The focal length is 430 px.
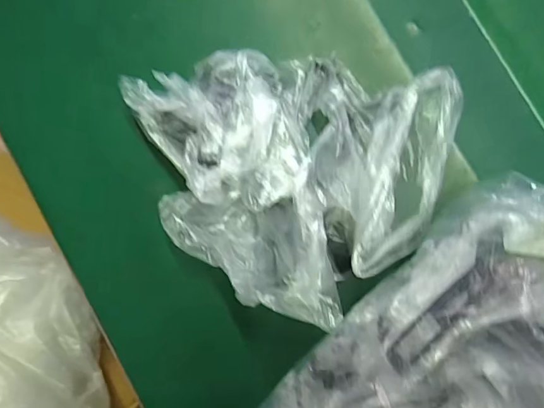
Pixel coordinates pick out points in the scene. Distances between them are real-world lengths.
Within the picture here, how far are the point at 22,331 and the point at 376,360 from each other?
0.47 metres

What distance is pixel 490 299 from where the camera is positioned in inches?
6.16

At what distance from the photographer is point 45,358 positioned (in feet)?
1.65

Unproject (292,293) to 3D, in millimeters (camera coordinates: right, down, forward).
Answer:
(10, 43, 207)

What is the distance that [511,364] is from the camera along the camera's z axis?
142mm

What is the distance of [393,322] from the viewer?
181mm

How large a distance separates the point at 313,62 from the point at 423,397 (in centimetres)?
17.9

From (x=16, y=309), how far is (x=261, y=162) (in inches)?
16.85

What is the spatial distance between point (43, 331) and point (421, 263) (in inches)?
19.09

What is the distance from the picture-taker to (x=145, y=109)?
25.1 cm

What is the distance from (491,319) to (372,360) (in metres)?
0.05

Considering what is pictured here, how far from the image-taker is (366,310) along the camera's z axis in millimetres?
205

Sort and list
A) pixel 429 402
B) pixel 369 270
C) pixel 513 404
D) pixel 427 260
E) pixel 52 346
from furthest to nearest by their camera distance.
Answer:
pixel 52 346 → pixel 369 270 → pixel 427 260 → pixel 429 402 → pixel 513 404

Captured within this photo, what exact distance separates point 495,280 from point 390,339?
4.8 cm

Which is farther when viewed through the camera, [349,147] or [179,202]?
[179,202]

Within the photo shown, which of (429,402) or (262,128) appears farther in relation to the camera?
(262,128)

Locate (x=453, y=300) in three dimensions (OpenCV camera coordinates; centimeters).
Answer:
(7.0, 3.7, 16.5)

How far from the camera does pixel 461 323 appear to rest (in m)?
0.16

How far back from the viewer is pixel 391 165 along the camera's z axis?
218mm

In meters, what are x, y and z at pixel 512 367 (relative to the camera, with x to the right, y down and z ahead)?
(0.079, 0.054, 0.142)

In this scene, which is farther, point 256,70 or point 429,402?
point 256,70

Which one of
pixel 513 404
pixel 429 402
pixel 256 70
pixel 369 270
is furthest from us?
pixel 256 70

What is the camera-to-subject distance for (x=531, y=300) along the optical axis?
0.483ft
